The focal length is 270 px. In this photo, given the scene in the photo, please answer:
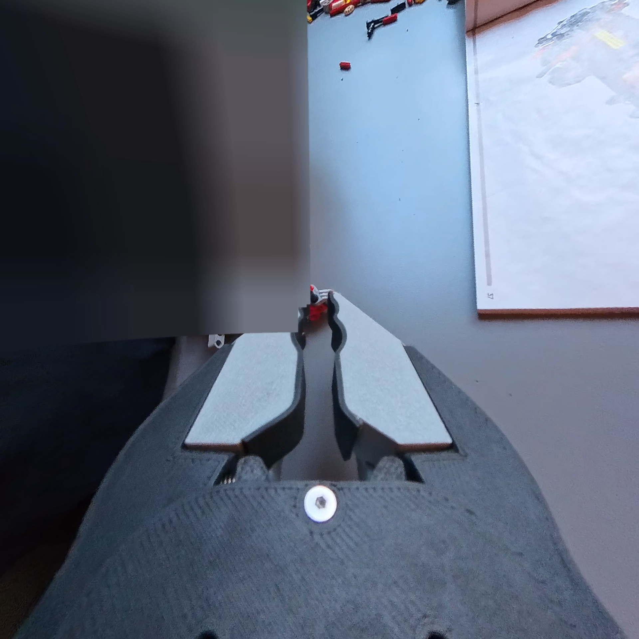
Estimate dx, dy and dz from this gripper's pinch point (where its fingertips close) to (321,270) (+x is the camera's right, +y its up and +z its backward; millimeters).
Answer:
(2, 22, -46)

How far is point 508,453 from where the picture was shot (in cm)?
6.2

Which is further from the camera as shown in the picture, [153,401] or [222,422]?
[153,401]

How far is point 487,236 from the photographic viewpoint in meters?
0.153

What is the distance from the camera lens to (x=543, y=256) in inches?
5.39

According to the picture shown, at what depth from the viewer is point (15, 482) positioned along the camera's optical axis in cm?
14.5

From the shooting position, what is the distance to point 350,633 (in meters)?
0.037

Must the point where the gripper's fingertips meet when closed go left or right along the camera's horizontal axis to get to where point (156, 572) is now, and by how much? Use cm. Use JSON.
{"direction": "left", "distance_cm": 2.5}

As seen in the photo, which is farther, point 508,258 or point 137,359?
point 137,359

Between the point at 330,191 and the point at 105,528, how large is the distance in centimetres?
23.8

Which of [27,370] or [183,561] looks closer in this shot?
[183,561]

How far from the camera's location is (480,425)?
69 mm

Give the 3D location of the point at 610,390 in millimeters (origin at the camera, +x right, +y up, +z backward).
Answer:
(118, -29, -109)

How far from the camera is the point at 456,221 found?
6.59 inches

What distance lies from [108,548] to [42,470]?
168 mm

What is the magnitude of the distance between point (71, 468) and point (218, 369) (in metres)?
0.166

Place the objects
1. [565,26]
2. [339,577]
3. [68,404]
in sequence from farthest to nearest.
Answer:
[565,26]
[68,404]
[339,577]

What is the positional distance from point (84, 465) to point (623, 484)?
0.900ft

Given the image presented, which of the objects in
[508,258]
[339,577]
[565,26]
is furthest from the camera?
[565,26]

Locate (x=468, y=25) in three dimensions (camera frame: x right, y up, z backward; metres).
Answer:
(0.123, 0.243, -0.221)

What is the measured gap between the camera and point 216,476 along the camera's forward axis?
0.057 meters

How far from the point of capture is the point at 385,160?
21.5cm

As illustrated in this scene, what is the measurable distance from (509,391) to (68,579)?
5.97 inches

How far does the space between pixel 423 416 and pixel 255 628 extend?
5.2cm

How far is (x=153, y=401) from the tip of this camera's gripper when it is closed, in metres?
0.167

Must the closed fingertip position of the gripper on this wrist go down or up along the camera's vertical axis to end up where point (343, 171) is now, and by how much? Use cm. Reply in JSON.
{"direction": "up", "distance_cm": 11.4}

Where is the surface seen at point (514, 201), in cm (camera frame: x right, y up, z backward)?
(11.2, 6.8, -15.4)
